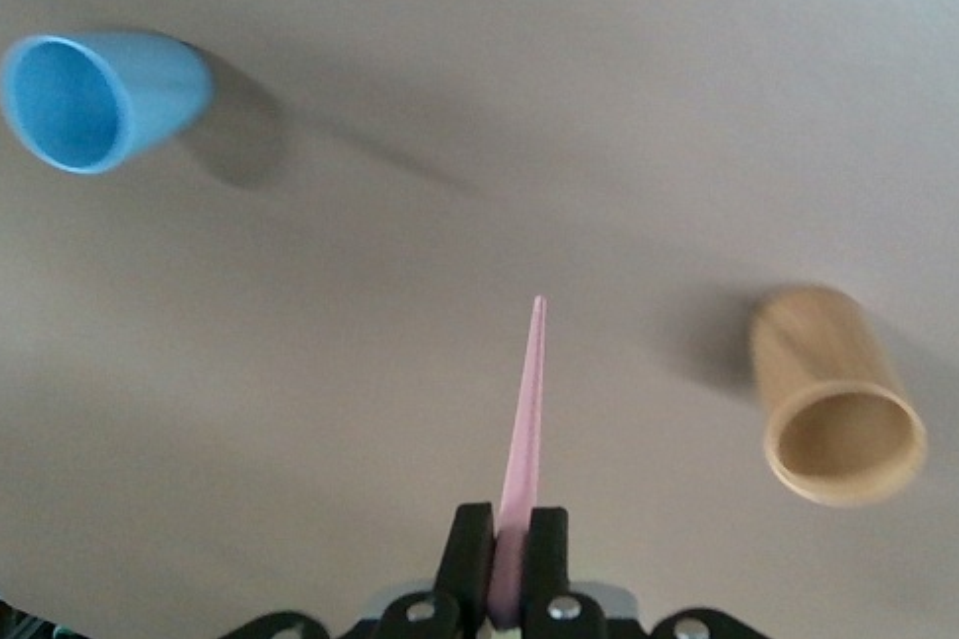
Would the blue cup go between two walls 2 in apart? No
the depth at the blue cup? 19 in
